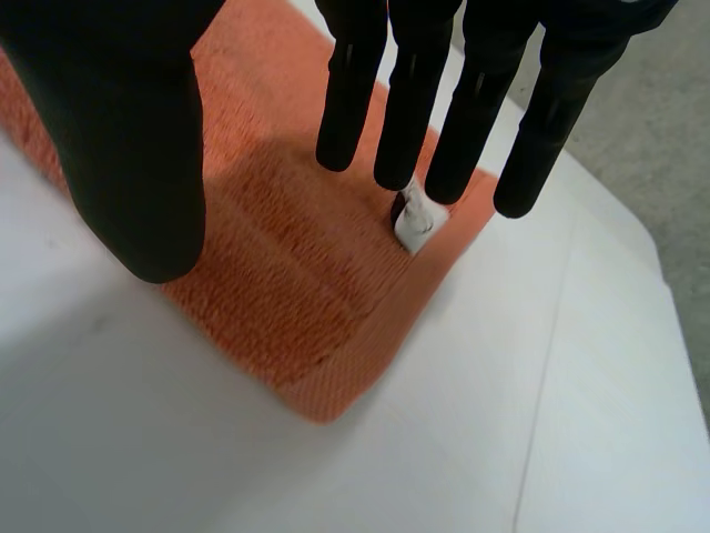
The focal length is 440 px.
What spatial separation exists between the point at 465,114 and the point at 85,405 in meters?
0.130

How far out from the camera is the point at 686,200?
543mm

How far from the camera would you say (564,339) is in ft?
0.797

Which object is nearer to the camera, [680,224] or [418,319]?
[418,319]

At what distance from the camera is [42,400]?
0.314ft

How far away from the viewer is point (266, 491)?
110mm

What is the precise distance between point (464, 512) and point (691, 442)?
0.669 feet

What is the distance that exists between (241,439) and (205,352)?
2.6cm

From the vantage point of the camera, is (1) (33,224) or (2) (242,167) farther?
(2) (242,167)

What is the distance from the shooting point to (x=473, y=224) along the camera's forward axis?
0.814 ft

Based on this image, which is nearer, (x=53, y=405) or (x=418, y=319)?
(x=53, y=405)

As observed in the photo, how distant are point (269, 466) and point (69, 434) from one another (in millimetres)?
47

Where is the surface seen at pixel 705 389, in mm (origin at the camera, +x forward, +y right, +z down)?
(628, 513, 183)

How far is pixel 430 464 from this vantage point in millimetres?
142

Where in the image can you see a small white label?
[418,223]

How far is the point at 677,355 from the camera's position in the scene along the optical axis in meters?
0.323

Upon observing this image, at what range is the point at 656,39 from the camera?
19.37 inches

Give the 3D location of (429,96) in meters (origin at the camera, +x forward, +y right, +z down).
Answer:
(0.144, 0.026, -0.055)
